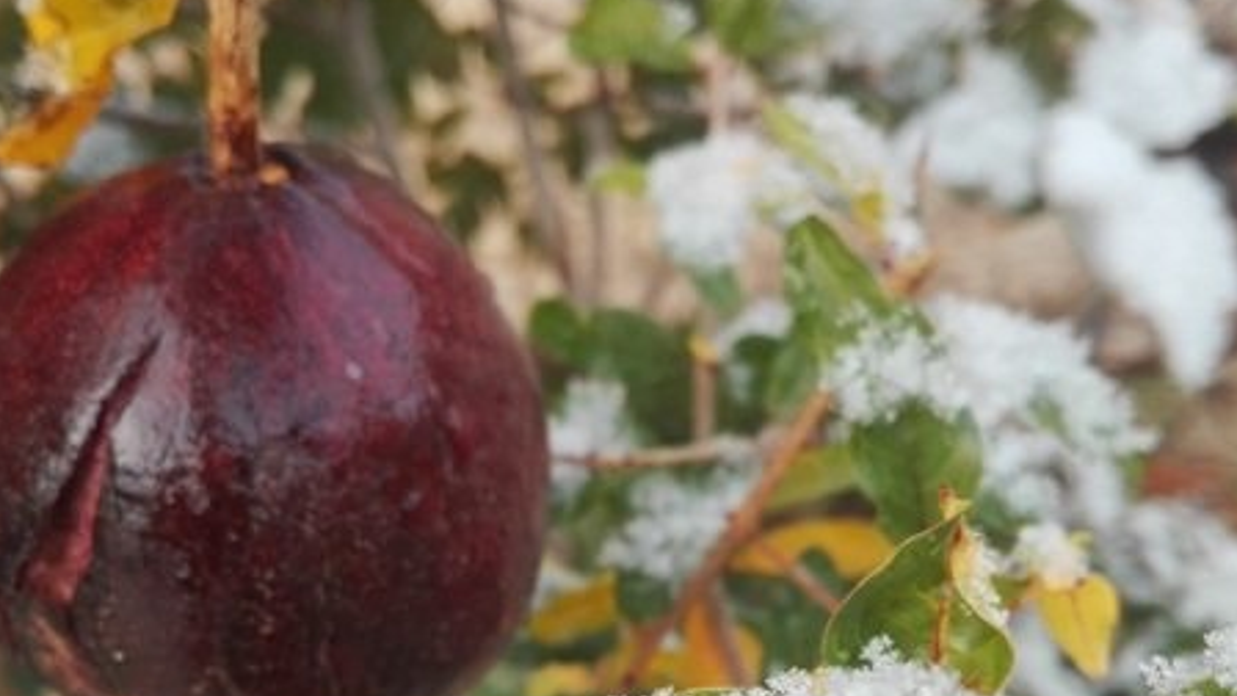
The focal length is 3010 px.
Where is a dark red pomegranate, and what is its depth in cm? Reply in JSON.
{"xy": [247, 462], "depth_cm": 34.8}
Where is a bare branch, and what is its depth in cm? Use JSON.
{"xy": [727, 537], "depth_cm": 44.1}
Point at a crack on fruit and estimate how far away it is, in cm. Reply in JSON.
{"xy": [81, 498], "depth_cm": 35.2}
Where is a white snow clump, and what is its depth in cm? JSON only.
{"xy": [1006, 401], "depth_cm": 44.8}
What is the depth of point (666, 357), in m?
0.49
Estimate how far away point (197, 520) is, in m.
0.35
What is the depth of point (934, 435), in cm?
39.9
